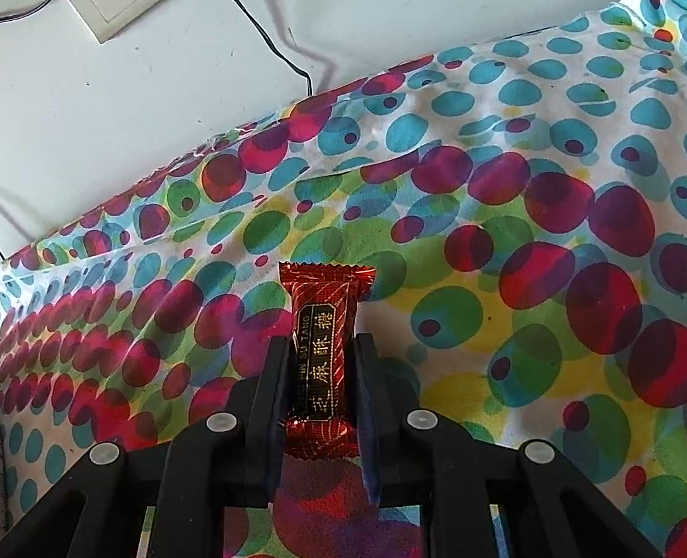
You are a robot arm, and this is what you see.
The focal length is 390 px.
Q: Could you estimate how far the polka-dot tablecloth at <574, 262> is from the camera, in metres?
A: About 0.112 metres
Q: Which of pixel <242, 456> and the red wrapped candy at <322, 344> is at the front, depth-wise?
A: Pixel <242, 456>
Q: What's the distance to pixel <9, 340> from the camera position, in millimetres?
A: About 257 millimetres
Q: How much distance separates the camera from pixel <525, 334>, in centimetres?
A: About 10.7 centimetres
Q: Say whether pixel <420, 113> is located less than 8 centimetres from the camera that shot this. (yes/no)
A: No
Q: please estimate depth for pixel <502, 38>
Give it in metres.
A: About 0.216 metres
